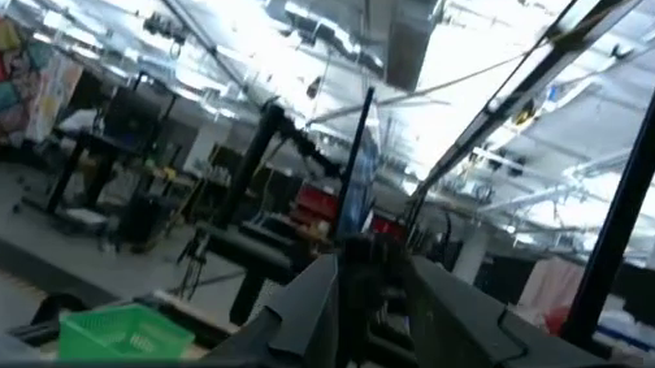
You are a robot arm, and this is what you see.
How far back from the lens is the spot at pixel (83, 70)? Round it. Tell me briefly. Answer: In camera coordinates, the spot at pixel (83, 70) has a depth of 527 centimetres.
How far off is the spot at pixel (52, 278) from whoever took this picture? Round it. Tell me briefly. Answer: The range from the camera to the spot at pixel (52, 278) is 280 centimetres.
Let me know the depth of the spot at pixel (410, 362). Round it. Tell me briefly. Answer: The depth of the spot at pixel (410, 362) is 101 centimetres.
Please determine whether the spot at pixel (529, 24) is closer to the camera than the spot at pixel (616, 319). True or false? Answer: False
